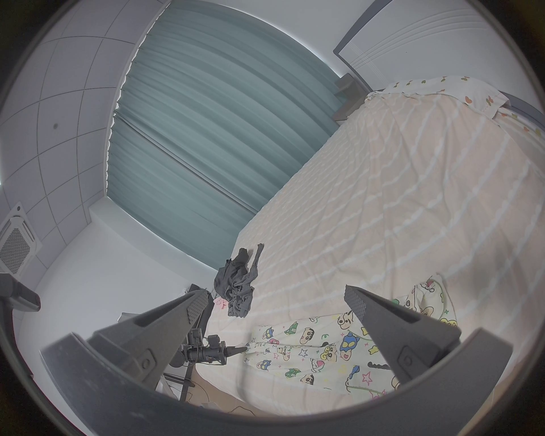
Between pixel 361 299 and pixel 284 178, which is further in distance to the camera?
pixel 284 178

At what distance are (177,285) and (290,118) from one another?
9.594 ft

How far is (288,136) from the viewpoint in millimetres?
1364

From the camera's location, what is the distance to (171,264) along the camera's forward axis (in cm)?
214.6

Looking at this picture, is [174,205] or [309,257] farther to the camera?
[174,205]

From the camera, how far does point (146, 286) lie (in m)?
1.786

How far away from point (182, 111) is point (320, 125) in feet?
4.861

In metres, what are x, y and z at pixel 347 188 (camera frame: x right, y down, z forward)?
(0.306, -0.122, 0.550)

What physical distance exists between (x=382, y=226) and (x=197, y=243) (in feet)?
8.262

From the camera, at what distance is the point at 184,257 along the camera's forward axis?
236.0cm

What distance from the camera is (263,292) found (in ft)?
2.088

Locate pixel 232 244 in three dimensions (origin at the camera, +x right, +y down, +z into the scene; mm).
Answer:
(-632, 419, 2279)

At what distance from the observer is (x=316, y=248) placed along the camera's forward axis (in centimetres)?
51.9

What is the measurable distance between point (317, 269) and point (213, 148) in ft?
5.202

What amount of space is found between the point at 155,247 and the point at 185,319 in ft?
9.388

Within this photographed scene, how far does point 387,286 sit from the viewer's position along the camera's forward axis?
24.8 centimetres

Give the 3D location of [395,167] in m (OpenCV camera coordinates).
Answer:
(0.389, -0.161, 0.367)

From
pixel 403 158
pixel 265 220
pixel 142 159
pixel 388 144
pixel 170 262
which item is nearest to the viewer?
pixel 403 158

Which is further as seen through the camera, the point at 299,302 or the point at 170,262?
the point at 170,262

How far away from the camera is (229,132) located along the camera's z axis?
136.1 centimetres

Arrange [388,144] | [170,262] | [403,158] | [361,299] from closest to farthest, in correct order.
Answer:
[361,299] → [403,158] → [388,144] → [170,262]

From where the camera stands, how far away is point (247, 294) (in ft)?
2.292

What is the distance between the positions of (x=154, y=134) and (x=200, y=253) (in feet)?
6.442
